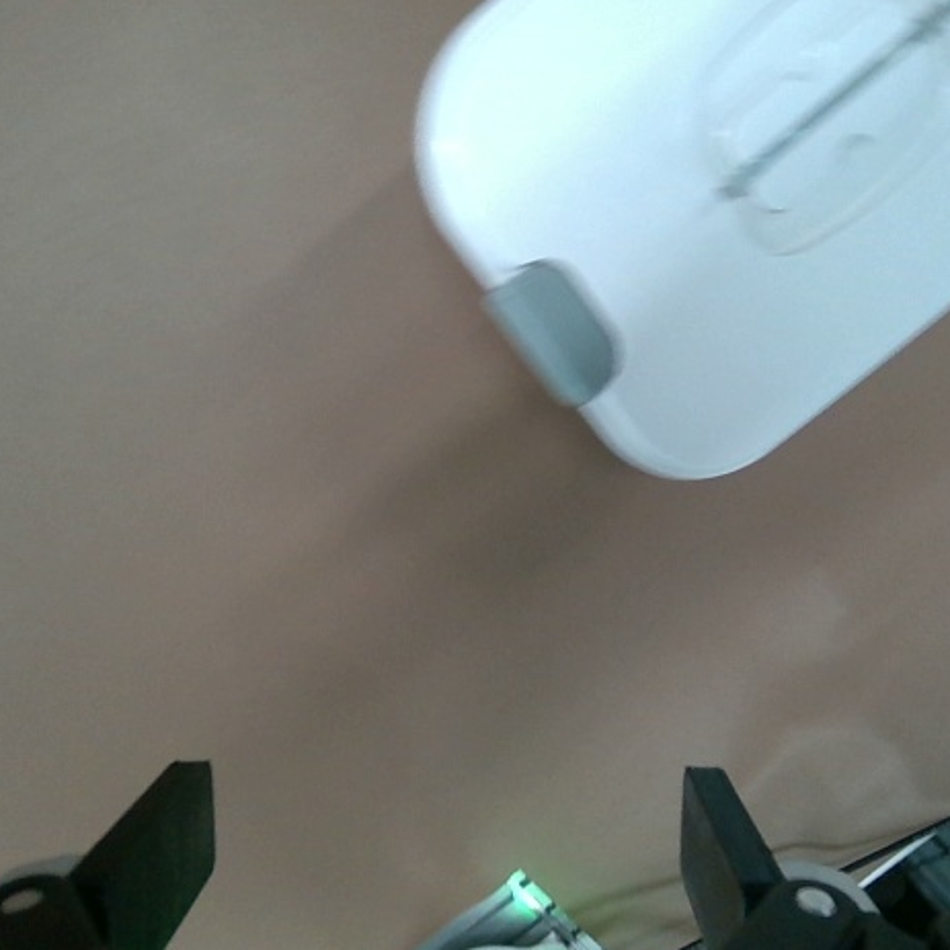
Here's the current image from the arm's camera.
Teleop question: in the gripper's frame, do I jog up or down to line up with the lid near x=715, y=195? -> Up.
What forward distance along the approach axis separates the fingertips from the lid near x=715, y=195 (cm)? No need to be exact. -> Roughly 20 cm.
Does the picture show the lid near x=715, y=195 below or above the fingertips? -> Above.
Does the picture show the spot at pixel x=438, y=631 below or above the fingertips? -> Above.
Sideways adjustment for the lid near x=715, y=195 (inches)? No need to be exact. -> 4 in to the right.
